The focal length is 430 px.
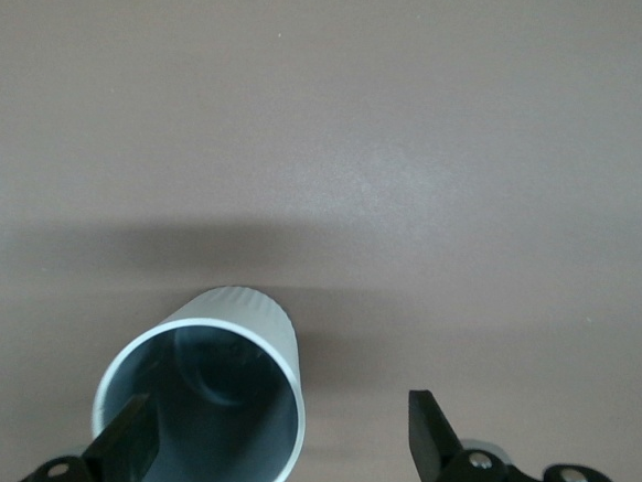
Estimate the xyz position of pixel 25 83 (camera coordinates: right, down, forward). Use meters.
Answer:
(-0.171, -0.092, 0.243)

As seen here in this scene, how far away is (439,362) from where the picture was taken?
267 millimetres

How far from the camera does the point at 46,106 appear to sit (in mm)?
244

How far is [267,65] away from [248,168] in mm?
60

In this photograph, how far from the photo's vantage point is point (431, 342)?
0.871 ft

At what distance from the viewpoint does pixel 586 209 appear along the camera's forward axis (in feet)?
0.865

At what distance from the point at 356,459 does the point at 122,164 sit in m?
0.231

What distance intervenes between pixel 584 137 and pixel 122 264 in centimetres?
28.9

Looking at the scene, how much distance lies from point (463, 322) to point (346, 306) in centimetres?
7.4

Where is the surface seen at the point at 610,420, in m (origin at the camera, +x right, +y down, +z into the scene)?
(0.186, 0.116, 0.275)

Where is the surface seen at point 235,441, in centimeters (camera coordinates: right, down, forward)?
(-4.3, 10.2, 21.4)

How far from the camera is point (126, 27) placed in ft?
0.797

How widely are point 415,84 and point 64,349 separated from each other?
0.265 m

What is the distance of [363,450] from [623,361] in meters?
0.175

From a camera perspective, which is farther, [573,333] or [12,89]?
[573,333]

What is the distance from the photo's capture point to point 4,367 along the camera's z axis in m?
0.254

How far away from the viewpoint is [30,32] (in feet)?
0.789

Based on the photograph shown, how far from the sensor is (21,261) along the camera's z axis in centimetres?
25.0

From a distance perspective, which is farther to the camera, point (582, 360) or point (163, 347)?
point (582, 360)

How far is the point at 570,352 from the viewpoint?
270mm
